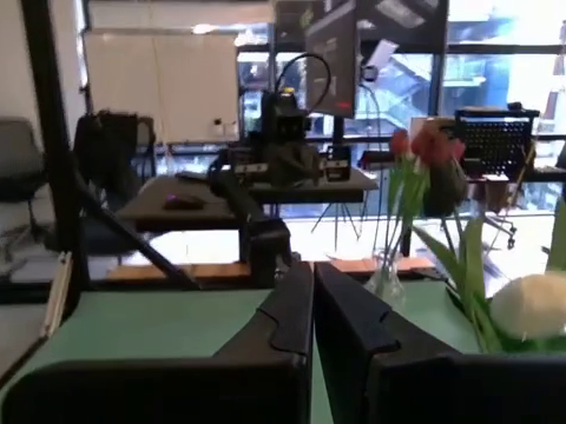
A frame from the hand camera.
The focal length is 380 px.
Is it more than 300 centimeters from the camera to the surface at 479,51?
yes

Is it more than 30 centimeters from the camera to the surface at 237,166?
yes

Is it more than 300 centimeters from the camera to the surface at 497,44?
yes

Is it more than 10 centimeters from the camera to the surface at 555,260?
yes

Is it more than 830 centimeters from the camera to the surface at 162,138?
no

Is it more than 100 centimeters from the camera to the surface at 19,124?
yes

